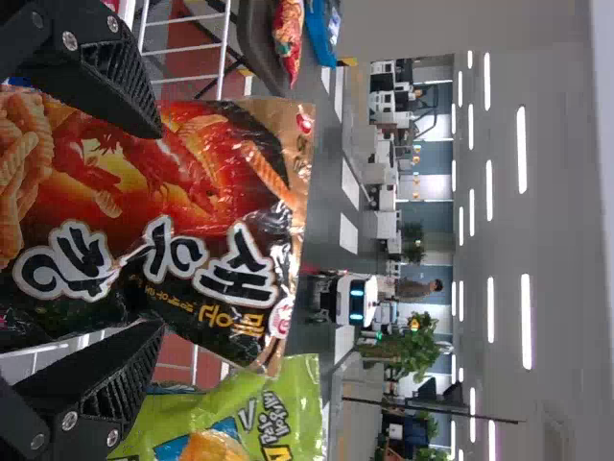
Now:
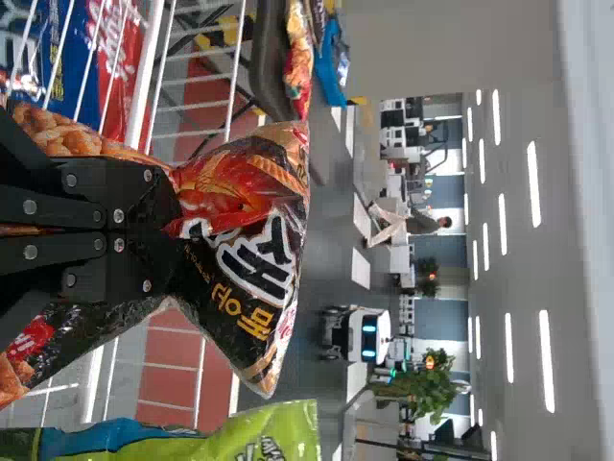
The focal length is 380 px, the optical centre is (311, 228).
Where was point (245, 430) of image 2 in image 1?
[245, 385]
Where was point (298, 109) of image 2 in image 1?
[289, 68]
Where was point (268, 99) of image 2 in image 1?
[257, 57]
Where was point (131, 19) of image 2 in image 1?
out of view
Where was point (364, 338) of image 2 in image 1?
[351, 302]
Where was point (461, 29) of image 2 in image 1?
out of view
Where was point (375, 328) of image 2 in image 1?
[363, 293]
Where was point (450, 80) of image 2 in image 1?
[443, 40]
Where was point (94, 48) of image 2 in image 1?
out of view
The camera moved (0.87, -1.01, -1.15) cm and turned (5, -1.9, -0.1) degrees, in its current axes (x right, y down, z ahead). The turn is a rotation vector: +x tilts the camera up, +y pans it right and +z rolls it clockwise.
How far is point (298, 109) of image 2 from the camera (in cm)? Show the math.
Same point in image 1: (289, 68)
Lens distortion: small
Corrected for the turn = (289, 68) rotated by (-5, 1.9, 0.1) degrees = (302, 106)
Shift in x = 302 - 298 = 4 px, too small to triangulate
Estimated depth: about 118.7 cm
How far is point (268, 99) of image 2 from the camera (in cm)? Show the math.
Same point in image 1: (257, 57)
Lens distortion: small
Corrected for the turn = (257, 57) rotated by (-5, 1.9, 0.1) degrees = (272, 96)
Shift in x = 272 - 268 = 4 px, too small to triangulate
Estimated depth: about 105.7 cm
